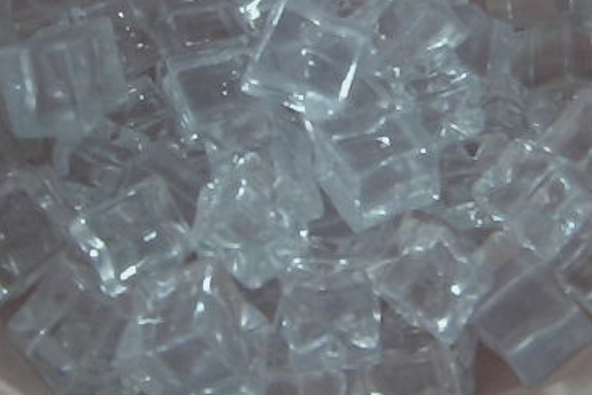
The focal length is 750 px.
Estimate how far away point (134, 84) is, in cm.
20.2
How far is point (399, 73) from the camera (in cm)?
20.3
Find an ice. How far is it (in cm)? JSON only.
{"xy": [60, 78], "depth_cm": 18.7}
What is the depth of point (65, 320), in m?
0.160
